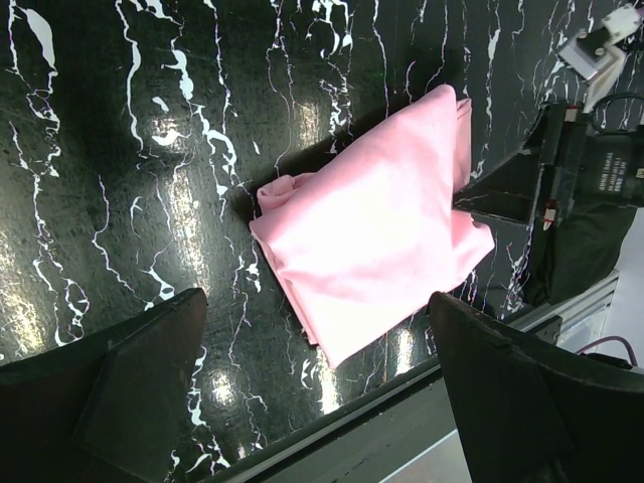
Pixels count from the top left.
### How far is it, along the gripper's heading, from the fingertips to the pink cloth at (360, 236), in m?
0.127

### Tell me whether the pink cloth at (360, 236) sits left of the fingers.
no

